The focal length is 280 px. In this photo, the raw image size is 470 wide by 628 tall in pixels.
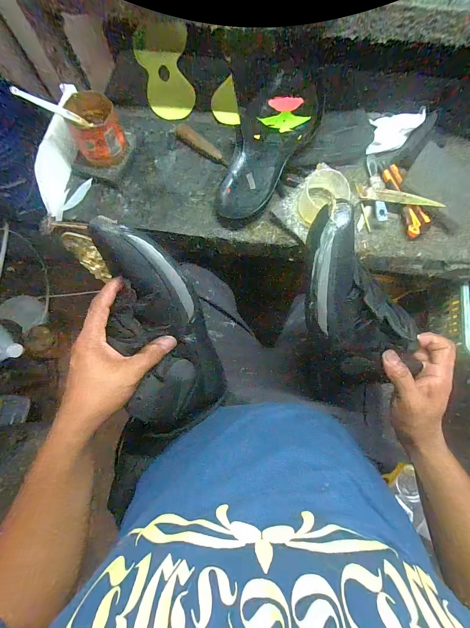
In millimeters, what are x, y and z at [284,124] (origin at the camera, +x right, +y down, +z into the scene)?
(88, -337, 497)

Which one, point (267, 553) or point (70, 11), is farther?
point (70, 11)

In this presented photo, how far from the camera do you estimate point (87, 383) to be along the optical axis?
11.06 inches

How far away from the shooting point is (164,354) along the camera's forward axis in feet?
1.064

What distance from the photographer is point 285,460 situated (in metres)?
0.371

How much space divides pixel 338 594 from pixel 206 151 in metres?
0.607

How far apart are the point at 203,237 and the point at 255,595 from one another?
17.01 inches

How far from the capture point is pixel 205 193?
1.653 feet

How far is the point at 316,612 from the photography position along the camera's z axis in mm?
160

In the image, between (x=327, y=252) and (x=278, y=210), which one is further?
(x=278, y=210)

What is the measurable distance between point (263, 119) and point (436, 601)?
637 millimetres

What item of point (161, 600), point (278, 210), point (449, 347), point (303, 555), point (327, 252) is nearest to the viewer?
point (161, 600)

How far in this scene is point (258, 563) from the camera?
188 mm

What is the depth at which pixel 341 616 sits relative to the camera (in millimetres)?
158

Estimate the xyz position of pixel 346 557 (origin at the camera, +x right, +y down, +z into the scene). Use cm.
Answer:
(7.6, 16.6, 19.1)

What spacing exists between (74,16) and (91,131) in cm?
21.3

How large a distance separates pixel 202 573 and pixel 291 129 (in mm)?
593

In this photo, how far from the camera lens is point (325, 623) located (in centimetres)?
15.5

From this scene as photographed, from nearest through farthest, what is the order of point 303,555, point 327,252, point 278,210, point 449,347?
1. point 303,555
2. point 327,252
3. point 449,347
4. point 278,210

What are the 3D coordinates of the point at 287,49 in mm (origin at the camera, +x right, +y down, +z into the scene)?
(90, -455, 480)

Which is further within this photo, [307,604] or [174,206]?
[174,206]

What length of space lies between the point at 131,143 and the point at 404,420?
2.049 feet

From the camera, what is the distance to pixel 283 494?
1.183ft
